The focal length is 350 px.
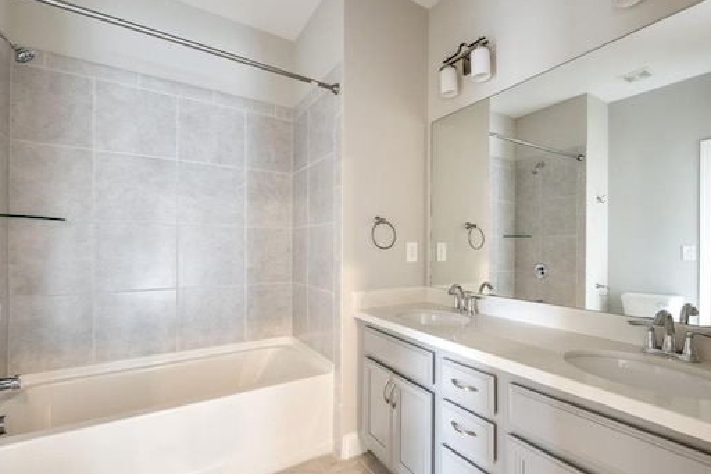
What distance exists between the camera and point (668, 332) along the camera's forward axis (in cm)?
104

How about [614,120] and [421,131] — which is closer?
[614,120]

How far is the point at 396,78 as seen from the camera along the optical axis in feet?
6.96

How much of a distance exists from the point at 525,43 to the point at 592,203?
84cm

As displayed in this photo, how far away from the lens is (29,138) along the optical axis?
1997 mm

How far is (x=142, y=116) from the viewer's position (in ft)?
7.37

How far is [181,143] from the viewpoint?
92.3 inches

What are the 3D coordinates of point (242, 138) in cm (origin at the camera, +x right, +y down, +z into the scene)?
(-76, -67, 252)

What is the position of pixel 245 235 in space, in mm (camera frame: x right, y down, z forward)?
(-748, -7, 2524)

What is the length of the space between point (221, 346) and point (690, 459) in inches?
93.7

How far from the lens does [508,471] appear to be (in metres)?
1.09

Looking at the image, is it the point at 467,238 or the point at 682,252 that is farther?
the point at 467,238

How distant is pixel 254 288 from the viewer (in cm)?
255

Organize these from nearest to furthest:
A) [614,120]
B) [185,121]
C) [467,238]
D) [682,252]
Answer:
1. [682,252]
2. [614,120]
3. [467,238]
4. [185,121]

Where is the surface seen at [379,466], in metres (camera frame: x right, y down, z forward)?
(0.14, 1.23, 1.86)

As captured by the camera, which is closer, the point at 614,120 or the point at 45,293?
the point at 614,120

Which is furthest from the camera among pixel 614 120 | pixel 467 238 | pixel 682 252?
pixel 467 238

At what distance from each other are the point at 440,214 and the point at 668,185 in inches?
45.5

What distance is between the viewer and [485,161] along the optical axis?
6.10 feet

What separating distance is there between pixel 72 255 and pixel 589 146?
2631 millimetres

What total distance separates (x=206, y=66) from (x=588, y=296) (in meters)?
2.57

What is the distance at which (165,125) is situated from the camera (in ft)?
7.56

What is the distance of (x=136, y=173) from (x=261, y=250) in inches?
33.9
